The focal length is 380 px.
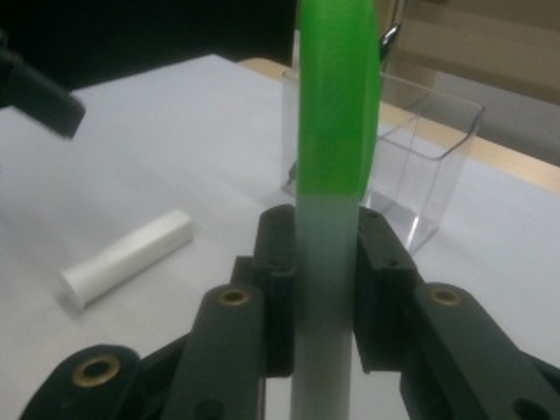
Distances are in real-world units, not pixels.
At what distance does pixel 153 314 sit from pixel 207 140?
212 mm

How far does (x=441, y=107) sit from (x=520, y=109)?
5.023 feet

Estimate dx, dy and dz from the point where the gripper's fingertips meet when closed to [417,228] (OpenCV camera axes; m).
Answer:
(0.083, 0.004, 0.143)

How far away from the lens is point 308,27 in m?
0.07

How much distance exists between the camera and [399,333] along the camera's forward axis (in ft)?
0.25

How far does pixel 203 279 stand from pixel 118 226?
89 mm

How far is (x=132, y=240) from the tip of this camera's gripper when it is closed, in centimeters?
17.6

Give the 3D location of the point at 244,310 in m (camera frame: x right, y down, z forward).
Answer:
(-0.006, 0.017, 0.066)

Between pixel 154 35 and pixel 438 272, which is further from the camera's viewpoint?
pixel 154 35

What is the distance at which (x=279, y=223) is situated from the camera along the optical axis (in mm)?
98

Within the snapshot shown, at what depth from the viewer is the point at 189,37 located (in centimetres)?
119.9

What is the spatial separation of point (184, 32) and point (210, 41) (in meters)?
0.11

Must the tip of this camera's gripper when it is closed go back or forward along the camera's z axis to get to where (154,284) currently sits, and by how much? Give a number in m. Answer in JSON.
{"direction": "forward", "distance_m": 0.140}

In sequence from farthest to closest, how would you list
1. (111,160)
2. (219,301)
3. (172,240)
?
1. (111,160)
2. (172,240)
3. (219,301)

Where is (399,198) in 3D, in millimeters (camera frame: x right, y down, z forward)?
(79, -7, 248)

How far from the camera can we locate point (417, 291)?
0.07m

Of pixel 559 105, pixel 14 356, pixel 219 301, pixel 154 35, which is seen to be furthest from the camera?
pixel 559 105

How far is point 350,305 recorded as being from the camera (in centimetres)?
8.5

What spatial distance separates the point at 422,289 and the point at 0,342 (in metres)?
0.24

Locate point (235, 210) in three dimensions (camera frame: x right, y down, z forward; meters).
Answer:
(-0.036, 0.001, 0.313)

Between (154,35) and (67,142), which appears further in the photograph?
(154,35)

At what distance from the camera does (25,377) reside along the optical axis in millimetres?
202

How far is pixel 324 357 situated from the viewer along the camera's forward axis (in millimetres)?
86

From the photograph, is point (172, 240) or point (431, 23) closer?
point (172, 240)

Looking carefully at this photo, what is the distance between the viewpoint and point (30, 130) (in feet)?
1.31

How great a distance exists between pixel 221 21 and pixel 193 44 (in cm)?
13.3

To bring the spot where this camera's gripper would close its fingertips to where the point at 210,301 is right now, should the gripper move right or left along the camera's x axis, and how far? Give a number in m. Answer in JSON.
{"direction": "left", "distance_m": 0.023}
